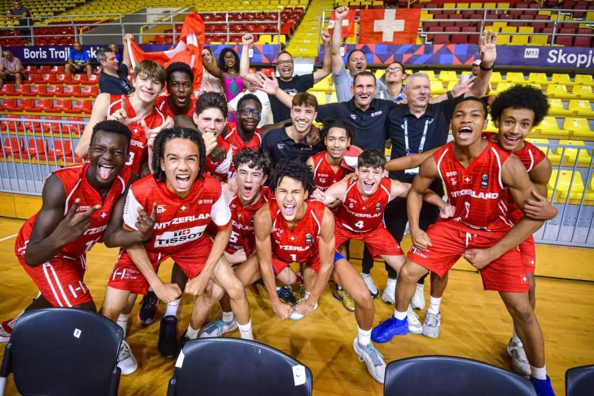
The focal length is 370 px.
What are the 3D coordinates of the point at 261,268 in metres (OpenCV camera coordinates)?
(-0.29, 0.57, 3.01)

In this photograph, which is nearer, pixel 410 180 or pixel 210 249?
pixel 210 249

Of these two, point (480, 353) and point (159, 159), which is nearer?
point (159, 159)

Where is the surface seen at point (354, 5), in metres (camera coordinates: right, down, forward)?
(1.98, -6.67, 12.86)

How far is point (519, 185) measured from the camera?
8.63ft

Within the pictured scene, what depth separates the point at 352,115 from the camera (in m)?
3.87

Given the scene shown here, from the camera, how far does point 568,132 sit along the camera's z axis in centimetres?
697

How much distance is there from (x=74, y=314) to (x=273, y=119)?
3451 millimetres

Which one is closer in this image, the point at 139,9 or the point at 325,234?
the point at 325,234

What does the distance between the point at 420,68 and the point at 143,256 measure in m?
10.2

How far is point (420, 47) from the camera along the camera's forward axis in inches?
389

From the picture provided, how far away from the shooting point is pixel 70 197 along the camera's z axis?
2.47 m

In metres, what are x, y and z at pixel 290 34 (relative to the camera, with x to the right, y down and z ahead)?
(-0.24, -5.55, 12.64)

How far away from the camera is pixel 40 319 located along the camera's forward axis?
1.90m

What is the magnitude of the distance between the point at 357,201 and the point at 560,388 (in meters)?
2.11

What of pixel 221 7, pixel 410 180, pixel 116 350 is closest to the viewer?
pixel 116 350

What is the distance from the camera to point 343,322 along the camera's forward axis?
3592mm

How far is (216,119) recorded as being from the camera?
129 inches

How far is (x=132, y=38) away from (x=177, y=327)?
3798 millimetres

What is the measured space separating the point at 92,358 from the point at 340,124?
258 cm

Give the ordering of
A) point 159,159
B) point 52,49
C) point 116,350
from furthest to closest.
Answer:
point 52,49, point 159,159, point 116,350

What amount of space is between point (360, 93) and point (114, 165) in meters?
2.39

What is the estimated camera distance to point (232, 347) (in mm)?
1740
